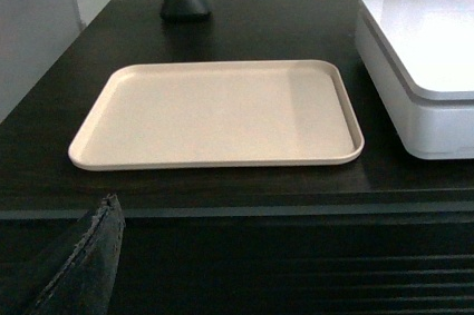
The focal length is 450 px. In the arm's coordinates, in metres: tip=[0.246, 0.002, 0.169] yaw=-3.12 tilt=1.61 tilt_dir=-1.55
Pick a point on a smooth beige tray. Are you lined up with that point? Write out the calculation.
Smooth beige tray: at (216, 114)
Spot straight below the gripper: below the picture
Error right in the picture ≈ -0.059 m
Error up in the picture ≈ 0.378 m
Picture right, in the arm's axes = (cos(yaw), sin(yaw)) = (cos(-3.12), sin(-3.12)) = (-1.000, -0.022)
Picture up, in the arm's axes = (-sin(yaw), cos(yaw)) = (0.022, -1.000)
Move = error right × picture right + error up × picture up = -0.059 × (-1.000, -0.022) + 0.378 × (0.022, -1.000) = (0.067, -0.377) m
Goal = tip + move = (0.246, 0.002) + (0.067, -0.377) = (0.313, -0.375) m
Distance to move = √(0.067² + (-0.377)²) = 0.383 m
Lined up (within 0.02 m)? 0.383 ≥ 0.02, so no
